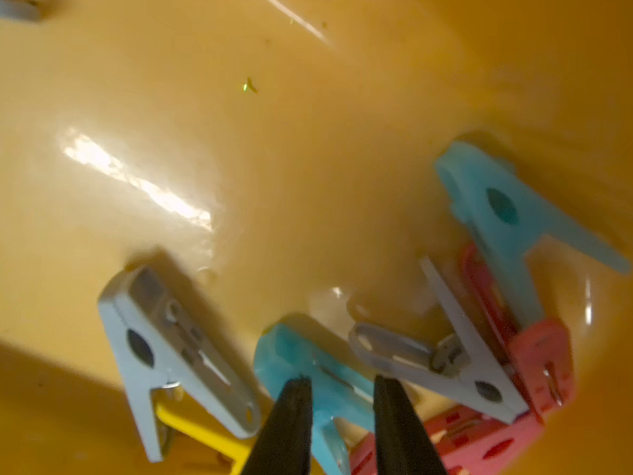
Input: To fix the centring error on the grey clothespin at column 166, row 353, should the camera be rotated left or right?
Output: left
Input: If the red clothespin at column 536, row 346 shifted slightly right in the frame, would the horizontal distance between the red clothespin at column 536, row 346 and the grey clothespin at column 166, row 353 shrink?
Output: no
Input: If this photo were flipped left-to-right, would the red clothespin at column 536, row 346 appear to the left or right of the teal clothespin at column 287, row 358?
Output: left
